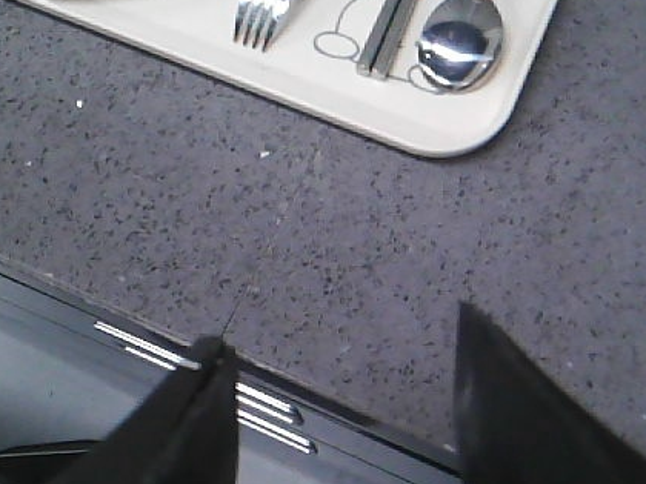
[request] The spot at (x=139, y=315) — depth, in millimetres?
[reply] Around 308 millimetres.
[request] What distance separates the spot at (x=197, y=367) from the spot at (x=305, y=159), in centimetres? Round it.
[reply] Around 23 centimetres.
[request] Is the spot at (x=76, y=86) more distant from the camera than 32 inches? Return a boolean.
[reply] False
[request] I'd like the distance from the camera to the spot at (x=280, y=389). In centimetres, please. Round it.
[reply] Around 31 centimetres.
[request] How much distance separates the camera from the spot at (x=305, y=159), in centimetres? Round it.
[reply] Around 33 centimetres.
